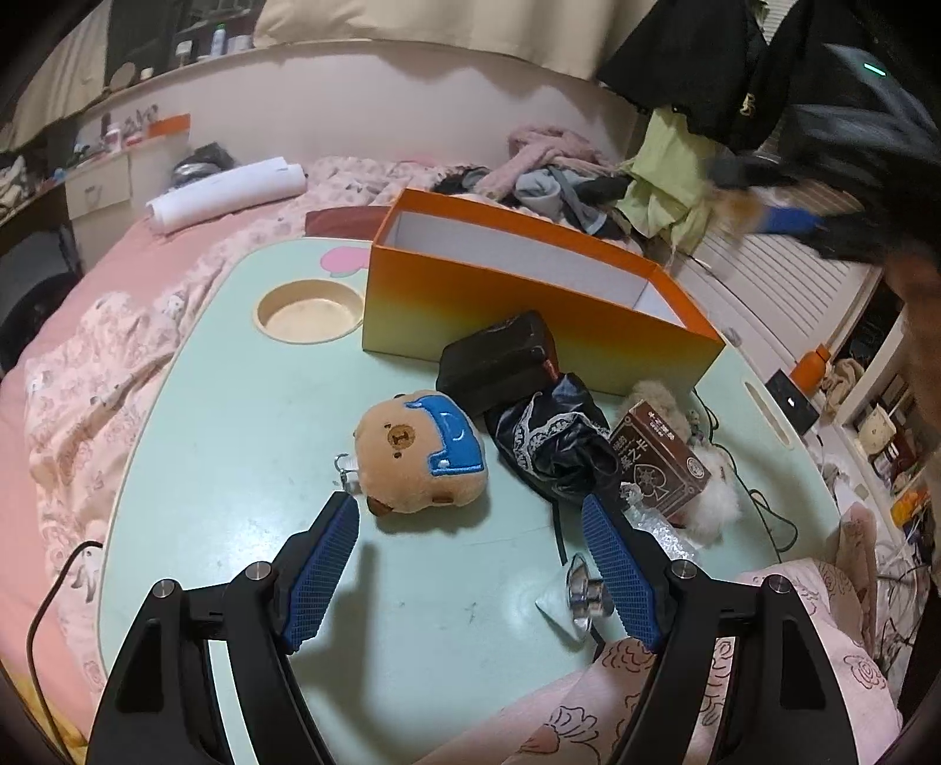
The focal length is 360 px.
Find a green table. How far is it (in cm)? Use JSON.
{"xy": [247, 446], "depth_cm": 14.8}
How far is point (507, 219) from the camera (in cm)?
26.3
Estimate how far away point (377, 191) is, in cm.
88.9
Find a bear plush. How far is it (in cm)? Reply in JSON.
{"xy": [421, 453], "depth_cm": 13.6}
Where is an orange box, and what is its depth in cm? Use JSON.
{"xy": [470, 285], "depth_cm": 17.7}
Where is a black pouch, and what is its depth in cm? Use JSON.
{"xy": [500, 359], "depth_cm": 16.5}
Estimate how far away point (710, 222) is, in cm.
88.8
